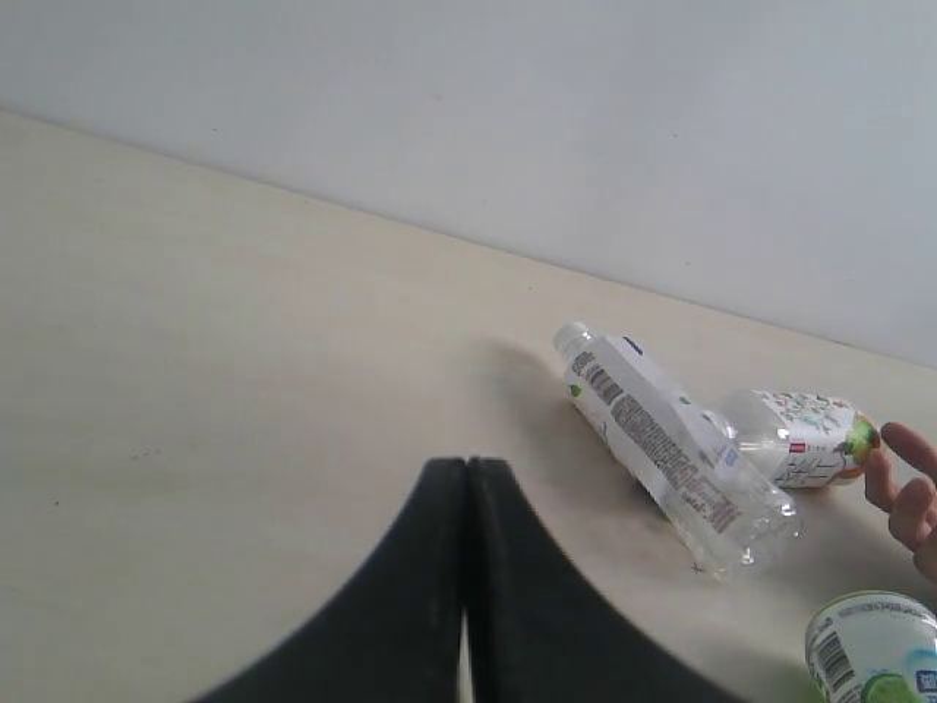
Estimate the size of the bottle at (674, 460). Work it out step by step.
Actual span: about 22.2 cm
Edge pixels: (555, 339), (773, 561)
Span in pixels = sqrt((773 - 555)^2 + (561 - 339)^2) = 311 px
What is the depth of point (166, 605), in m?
0.297
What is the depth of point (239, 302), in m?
0.488
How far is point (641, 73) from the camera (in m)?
0.648
